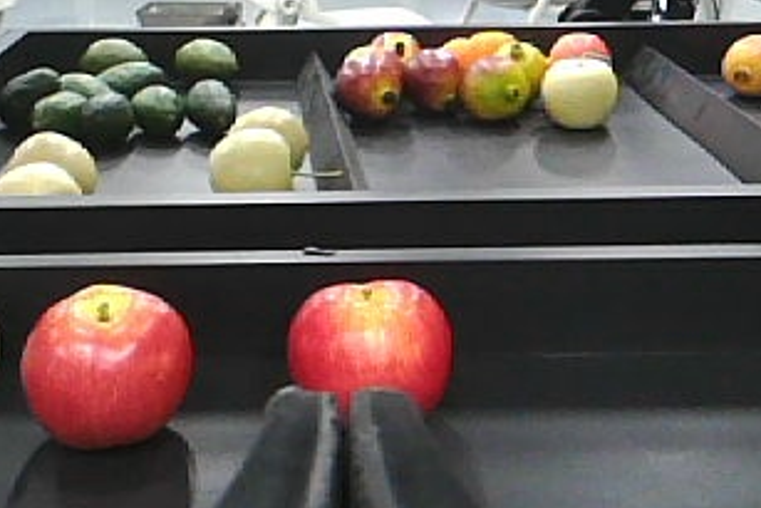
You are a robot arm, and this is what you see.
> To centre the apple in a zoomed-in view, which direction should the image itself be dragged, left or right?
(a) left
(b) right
(b) right
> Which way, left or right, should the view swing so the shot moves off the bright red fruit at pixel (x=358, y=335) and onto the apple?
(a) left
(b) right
(a) left
